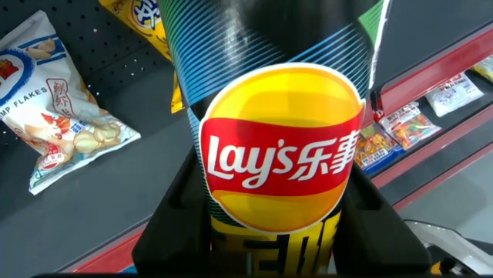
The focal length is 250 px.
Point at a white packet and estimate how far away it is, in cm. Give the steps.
Location: (457, 91)
Endpoints: (432, 107), (473, 83)
Size in pixels = sqrt((473 - 432)**2 + (107 - 83)**2) = 48 px
Real size ~ 13.2 cm
Distance from the camera = focal length * real size / size in pixels = 250 * 13.2 / 48 = 68.8 cm
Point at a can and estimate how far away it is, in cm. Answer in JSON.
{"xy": [274, 57], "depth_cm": 4.5}
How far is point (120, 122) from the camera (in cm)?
40.4
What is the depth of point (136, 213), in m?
0.327
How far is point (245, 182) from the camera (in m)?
0.058
